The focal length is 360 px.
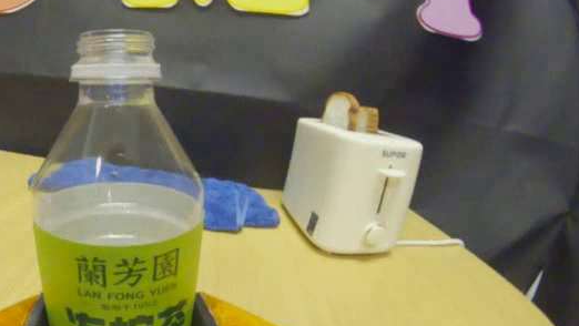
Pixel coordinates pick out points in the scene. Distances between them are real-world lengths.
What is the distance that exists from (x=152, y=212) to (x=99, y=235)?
0.016m

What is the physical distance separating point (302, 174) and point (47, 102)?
50.8 centimetres

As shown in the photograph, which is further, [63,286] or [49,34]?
[49,34]

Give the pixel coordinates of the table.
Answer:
(410, 322)

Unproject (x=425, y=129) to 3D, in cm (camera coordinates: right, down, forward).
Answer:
(26.8, -6.3, 64.7)

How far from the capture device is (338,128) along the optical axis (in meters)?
0.510

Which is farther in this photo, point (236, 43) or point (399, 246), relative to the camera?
point (236, 43)

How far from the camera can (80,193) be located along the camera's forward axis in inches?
3.26

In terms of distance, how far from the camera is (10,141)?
0.575m

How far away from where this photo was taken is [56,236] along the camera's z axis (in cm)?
8.0

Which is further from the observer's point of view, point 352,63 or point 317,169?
point 352,63

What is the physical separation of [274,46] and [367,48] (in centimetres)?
16.9

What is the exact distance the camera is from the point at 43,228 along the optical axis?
0.081m

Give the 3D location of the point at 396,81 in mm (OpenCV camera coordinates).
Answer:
(206, -154, 617)

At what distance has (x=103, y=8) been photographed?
0.555 metres

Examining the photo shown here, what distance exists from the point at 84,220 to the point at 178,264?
0.032m

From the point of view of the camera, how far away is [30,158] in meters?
0.565

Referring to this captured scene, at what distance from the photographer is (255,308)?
0.953ft
